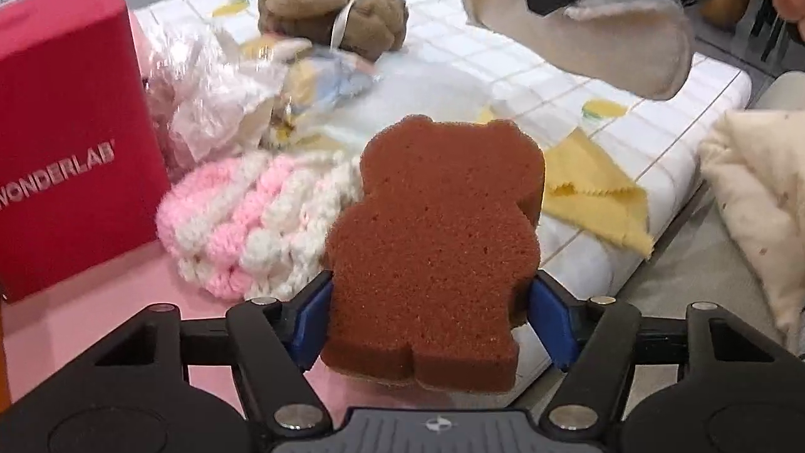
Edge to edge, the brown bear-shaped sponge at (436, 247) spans 6 centimeters.
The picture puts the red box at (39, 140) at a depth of 14 centimeters.
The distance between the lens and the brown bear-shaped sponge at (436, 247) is 13 centimeters.
